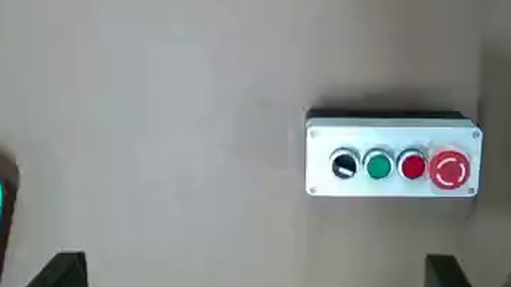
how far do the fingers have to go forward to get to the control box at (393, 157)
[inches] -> 16 in
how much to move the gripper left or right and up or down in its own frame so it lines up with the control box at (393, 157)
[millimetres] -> 101 mm right and 77 mm down
